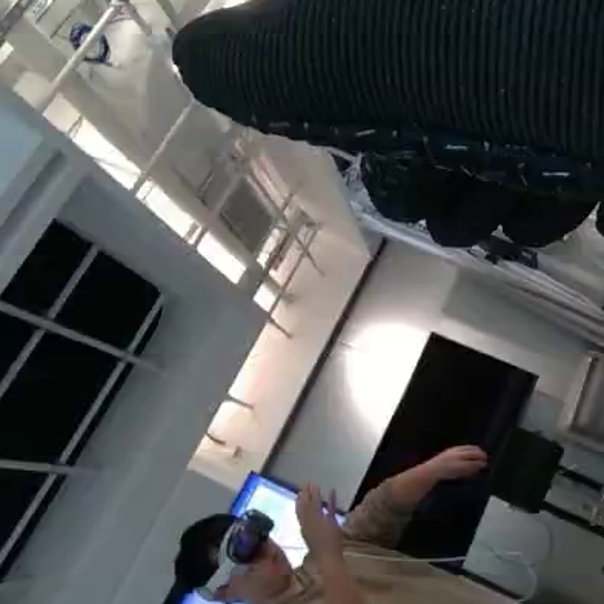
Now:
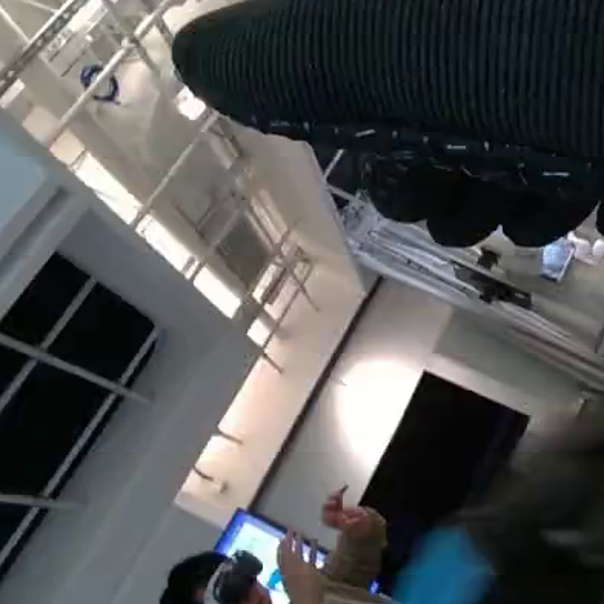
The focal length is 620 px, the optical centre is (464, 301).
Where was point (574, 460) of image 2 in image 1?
moved
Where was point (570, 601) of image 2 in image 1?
moved
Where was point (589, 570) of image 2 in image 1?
moved
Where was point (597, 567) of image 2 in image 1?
moved
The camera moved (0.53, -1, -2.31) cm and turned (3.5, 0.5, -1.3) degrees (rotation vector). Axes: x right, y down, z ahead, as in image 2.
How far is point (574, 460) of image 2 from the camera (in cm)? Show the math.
Same point in image 1: it moved, so can't triangulate
Estimated depth ≈ 17.0 cm
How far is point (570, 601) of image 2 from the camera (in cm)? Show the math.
Same point in image 1: it moved, so can't triangulate
Estimated depth ≈ 16.5 cm
